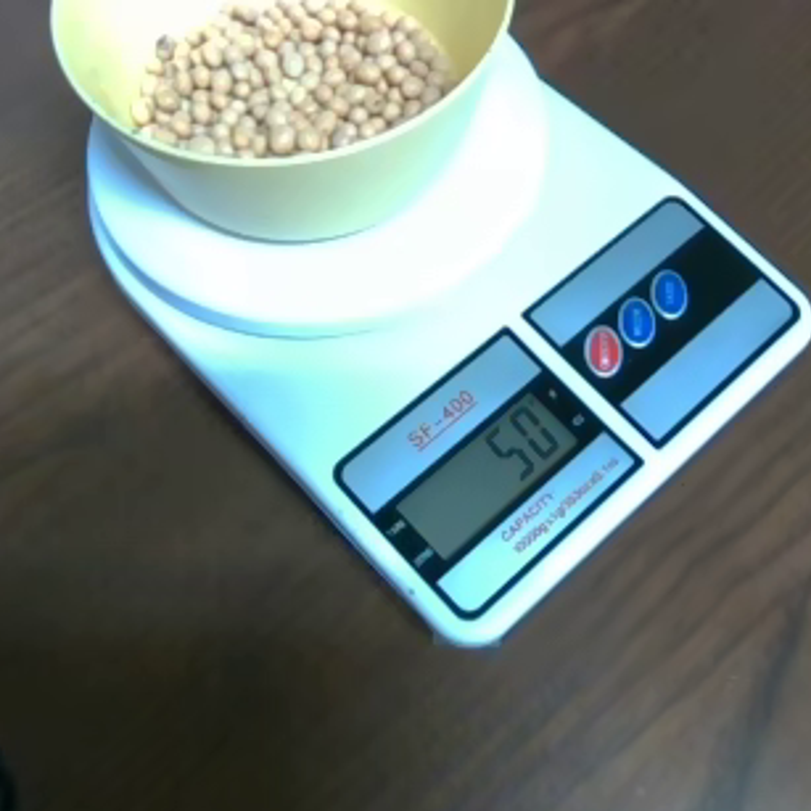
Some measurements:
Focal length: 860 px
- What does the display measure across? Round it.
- I'd estimate 2 centimeters.
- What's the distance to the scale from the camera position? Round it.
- 24 centimeters, roughly.
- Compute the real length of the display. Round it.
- around 5 centimeters
